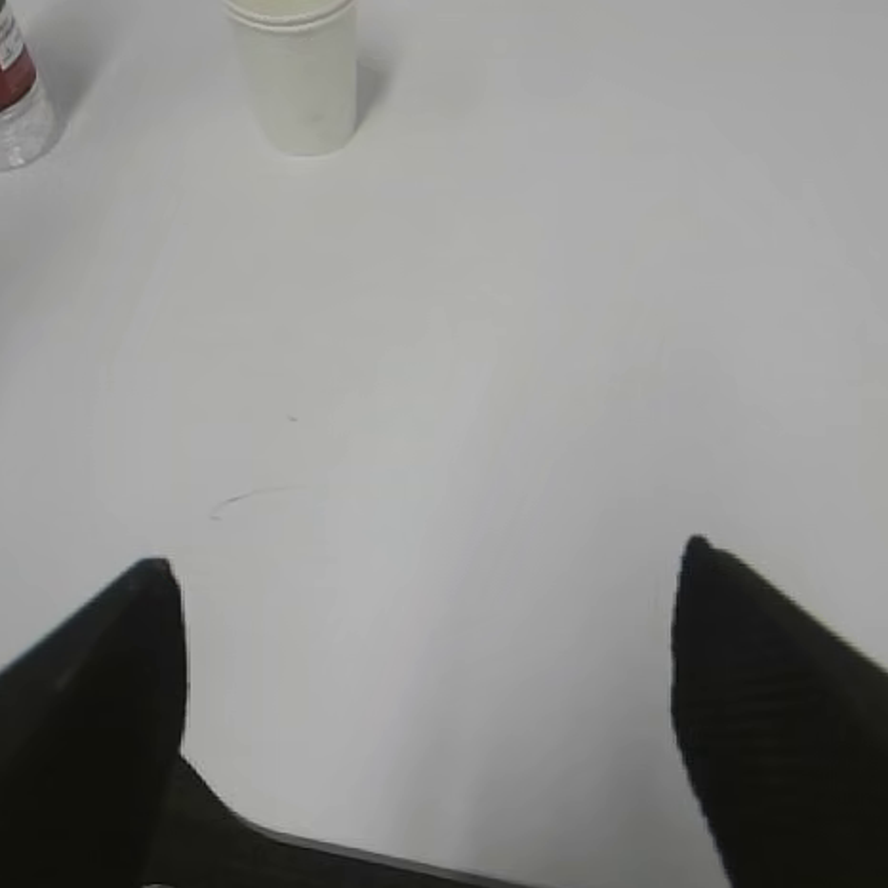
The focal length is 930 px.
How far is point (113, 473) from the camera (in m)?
0.400
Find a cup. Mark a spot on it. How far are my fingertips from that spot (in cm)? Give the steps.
Where the fingertips would meet: at (429, 615), depth: about 12.1 cm
Cup: at (298, 69), depth: about 45.4 cm
Forward = object depth - fingertip depth = 45.4 - 12.1 = 33.3 cm
Right of the fingertips: about -6.7 cm
Down from the fingertips: about -19.4 cm
Straight-line distance = sqrt(forward^2 + right^2 + down^2) = sqrt(33.3^2 + (-6.7)^2 + (-19.4)^2) = 39.1 cm
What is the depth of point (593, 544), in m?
0.381
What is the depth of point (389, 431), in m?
0.414
